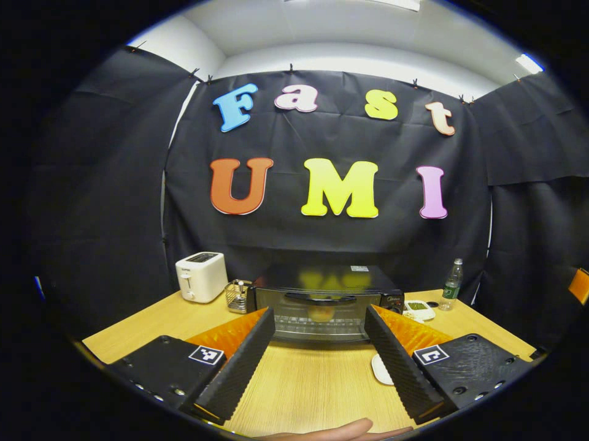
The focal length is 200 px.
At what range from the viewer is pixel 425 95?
2.520 ft

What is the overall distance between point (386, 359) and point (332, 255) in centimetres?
75.6

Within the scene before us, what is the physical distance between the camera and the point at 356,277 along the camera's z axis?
1.444 feet

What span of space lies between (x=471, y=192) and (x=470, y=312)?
2.270 ft

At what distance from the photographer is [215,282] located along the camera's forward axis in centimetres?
62.7

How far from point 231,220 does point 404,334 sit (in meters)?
0.864

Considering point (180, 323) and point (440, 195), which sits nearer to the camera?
point (180, 323)

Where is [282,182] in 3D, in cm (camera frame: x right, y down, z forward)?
(-5.6, -19.3, 85.8)

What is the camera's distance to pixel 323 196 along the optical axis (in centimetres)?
84.2

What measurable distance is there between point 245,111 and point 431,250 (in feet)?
4.107

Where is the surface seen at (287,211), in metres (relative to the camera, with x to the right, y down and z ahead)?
(-0.031, -0.044, 0.851)

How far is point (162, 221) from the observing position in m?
0.833

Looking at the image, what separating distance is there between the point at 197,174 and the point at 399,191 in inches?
38.28

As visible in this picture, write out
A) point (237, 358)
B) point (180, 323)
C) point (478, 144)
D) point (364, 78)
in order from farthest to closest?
point (364, 78) > point (478, 144) > point (180, 323) > point (237, 358)

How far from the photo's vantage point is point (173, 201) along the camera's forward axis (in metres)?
0.842

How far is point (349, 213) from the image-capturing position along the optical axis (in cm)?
82.7

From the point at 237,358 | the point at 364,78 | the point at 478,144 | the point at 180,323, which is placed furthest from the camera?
the point at 364,78

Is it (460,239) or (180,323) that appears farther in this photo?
(460,239)

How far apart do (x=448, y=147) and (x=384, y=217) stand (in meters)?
0.603

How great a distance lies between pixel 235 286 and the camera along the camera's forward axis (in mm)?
578

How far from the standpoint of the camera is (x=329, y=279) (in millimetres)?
432

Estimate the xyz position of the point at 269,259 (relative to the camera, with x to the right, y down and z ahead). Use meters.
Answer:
(-0.113, 0.193, 0.846)

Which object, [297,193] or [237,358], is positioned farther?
[297,193]
